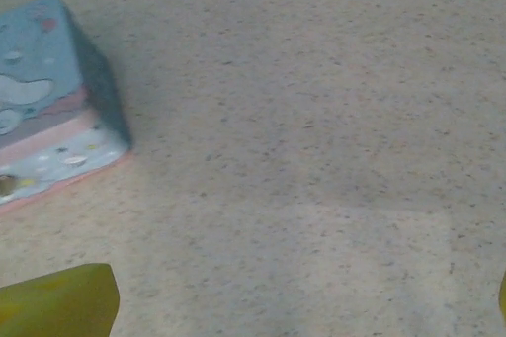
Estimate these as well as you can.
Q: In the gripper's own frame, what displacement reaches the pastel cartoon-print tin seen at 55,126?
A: 0.166 metres to the left / 0.033 metres down / 0.164 metres forward
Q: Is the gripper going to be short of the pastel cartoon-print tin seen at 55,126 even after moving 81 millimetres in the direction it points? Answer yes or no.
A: Yes
